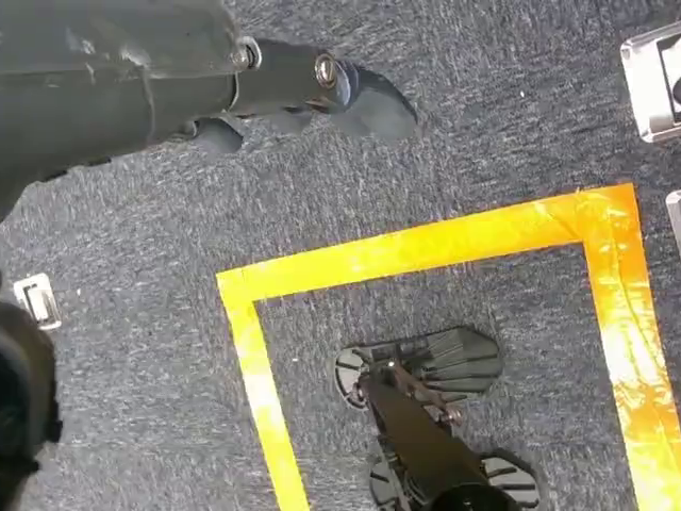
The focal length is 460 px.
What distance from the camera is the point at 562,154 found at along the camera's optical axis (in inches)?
8.50

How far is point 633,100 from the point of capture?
8.13 inches

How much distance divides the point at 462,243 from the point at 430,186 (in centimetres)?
3.3

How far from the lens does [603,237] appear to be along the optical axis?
0.215 metres

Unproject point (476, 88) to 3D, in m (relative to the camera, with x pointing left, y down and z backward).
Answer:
(-0.065, -0.080, -0.224)

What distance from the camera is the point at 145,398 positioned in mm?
301

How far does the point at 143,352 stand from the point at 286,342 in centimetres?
10.6

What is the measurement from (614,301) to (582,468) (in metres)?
0.083

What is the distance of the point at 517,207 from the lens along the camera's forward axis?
225 millimetres

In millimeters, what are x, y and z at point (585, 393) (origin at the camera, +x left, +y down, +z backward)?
(-116, 65, -223)

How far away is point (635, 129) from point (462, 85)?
0.254ft

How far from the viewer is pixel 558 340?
0.224 m

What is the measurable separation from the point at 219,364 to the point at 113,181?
14.2cm

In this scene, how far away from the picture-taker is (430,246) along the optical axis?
0.240 m

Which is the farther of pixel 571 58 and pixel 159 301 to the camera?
pixel 159 301

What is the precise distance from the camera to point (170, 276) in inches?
11.34

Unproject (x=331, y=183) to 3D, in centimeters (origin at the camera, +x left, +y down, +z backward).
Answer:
(0.6, -3.9, -25.0)

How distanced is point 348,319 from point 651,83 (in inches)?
7.03

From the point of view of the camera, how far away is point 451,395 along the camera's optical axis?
0.240 meters

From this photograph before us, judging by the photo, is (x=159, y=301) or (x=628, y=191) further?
(x=159, y=301)
